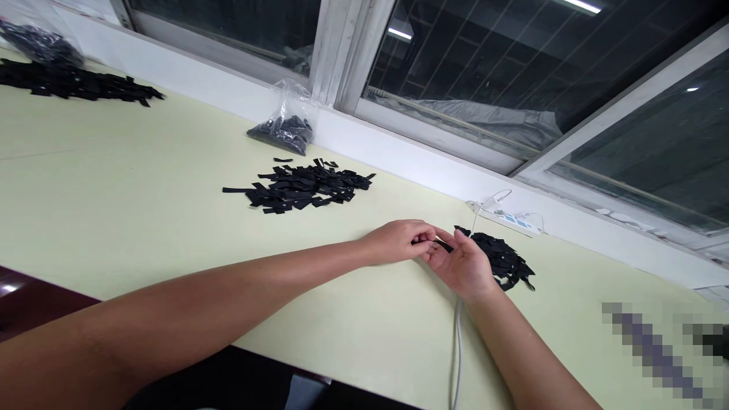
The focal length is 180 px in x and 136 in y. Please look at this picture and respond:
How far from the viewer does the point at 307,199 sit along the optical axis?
0.392 metres

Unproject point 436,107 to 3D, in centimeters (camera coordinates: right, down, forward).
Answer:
(29.5, -52.9, 72.9)

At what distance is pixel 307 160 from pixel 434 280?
49.9 centimetres

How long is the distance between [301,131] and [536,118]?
33.06 inches

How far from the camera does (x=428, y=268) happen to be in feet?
1.092

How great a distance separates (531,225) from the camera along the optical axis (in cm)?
58.6

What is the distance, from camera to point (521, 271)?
0.407m

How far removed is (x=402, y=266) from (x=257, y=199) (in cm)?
30.7

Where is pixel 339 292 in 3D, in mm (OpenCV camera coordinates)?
(-33, 160, 258)

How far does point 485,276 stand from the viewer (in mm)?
243

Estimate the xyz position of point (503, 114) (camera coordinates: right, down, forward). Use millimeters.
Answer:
(531, -462, 667)

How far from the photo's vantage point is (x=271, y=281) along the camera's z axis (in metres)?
0.191

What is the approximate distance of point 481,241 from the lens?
42.6 cm

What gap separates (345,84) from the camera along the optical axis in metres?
0.577

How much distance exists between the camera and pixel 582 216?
24.85 inches

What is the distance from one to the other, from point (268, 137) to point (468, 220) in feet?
2.150

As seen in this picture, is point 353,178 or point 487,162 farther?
point 487,162

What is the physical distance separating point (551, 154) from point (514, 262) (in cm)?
46.9

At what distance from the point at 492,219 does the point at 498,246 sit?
19.5 centimetres
